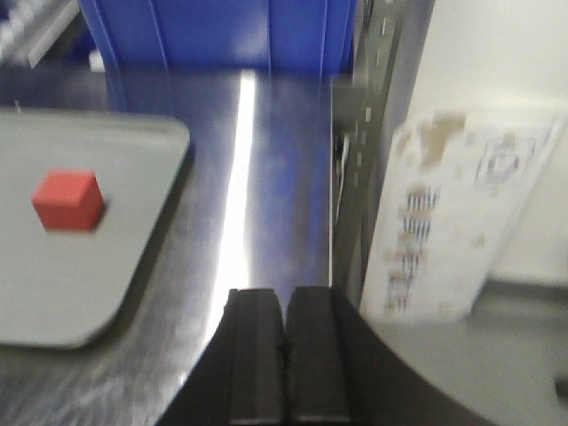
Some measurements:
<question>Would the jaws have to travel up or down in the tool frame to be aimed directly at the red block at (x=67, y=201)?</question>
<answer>down</answer>
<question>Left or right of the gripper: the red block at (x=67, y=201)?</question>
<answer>left</answer>
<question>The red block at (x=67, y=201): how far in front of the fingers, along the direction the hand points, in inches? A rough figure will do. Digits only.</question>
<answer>8</answer>
